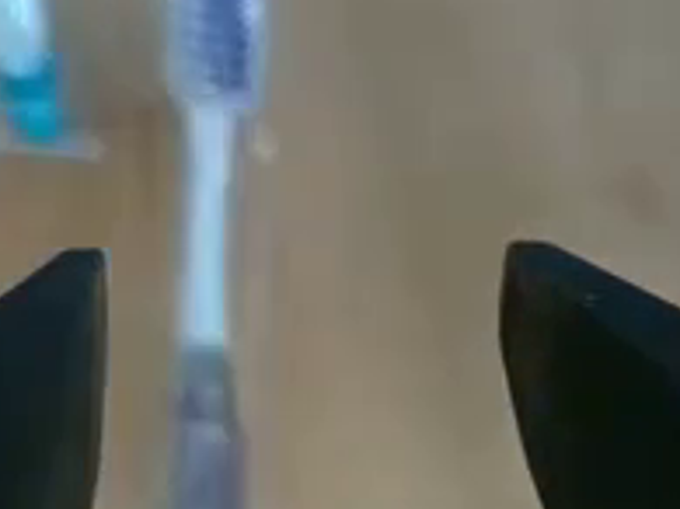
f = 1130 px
- Give the pixel coordinates of the purple wrapped toothbrush.
- (207, 193)
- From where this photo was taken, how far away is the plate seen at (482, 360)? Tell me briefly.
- There isn't a plate in this view.
